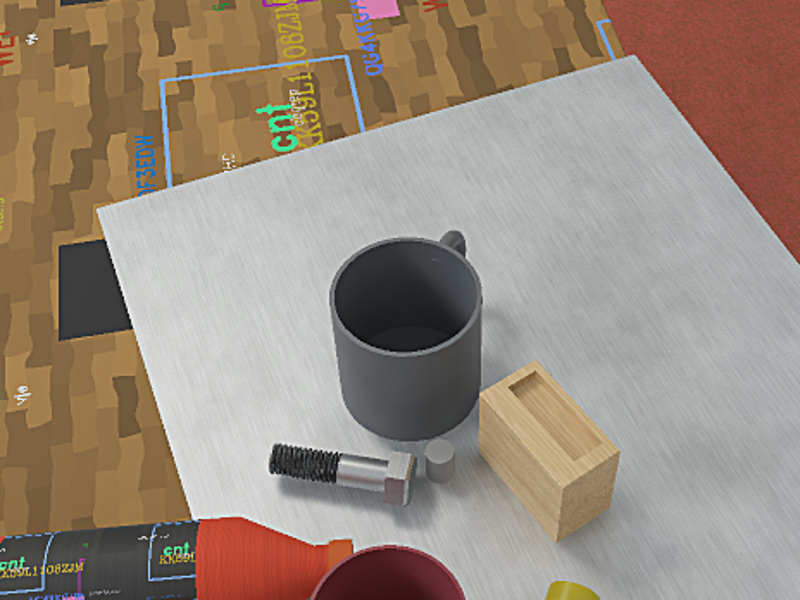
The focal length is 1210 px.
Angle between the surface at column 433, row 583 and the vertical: 1°
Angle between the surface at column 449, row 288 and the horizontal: 90°
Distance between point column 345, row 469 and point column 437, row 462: 5.5 centimeters
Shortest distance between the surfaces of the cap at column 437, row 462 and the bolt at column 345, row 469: 0.5 centimeters
